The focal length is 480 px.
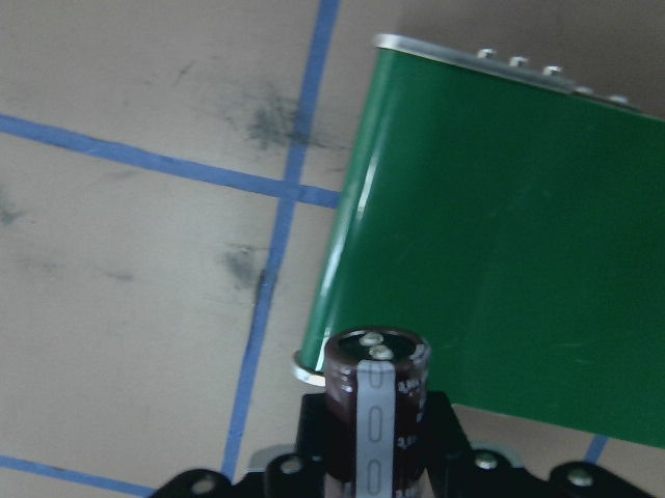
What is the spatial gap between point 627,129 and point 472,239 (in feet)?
0.258

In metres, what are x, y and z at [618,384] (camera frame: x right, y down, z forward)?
(0.139, 0.067, 0.237)

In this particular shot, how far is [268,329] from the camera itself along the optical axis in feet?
1.005

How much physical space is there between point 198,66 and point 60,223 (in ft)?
0.418

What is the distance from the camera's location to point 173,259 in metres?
0.295

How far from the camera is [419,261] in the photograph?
221 mm

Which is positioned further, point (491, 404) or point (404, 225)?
point (491, 404)

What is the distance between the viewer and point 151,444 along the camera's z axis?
0.334 metres

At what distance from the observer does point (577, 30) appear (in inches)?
9.98

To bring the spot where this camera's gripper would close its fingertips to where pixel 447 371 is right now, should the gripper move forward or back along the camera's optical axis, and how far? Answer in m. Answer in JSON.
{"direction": "forward", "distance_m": 0.074}

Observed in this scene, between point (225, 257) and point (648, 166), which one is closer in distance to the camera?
point (648, 166)

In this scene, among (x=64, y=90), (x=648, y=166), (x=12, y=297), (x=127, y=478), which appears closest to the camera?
(x=648, y=166)

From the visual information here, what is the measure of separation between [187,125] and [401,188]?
0.445ft

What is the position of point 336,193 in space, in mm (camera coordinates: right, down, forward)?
(-1, -32, 280)

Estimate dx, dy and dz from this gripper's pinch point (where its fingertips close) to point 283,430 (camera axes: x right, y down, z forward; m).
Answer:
(-0.049, 0.066, 0.167)

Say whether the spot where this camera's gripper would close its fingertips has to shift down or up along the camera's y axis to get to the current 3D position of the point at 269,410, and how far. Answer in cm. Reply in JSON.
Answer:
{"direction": "down", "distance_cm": 5.1}

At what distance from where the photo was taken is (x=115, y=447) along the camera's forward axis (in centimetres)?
33.5

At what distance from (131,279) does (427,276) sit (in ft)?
0.613

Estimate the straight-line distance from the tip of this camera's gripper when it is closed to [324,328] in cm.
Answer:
7.3

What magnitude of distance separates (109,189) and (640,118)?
27.6 cm

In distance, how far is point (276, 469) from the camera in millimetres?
112

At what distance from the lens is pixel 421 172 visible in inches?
8.24

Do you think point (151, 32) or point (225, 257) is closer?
point (151, 32)

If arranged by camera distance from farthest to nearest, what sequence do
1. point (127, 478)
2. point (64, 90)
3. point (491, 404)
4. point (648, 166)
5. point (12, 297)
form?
1. point (127, 478)
2. point (12, 297)
3. point (64, 90)
4. point (491, 404)
5. point (648, 166)

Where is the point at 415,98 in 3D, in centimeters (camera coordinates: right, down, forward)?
(3.2, -6.3, 20.0)

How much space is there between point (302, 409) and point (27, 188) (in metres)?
0.237

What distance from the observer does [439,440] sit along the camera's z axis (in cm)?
12.9
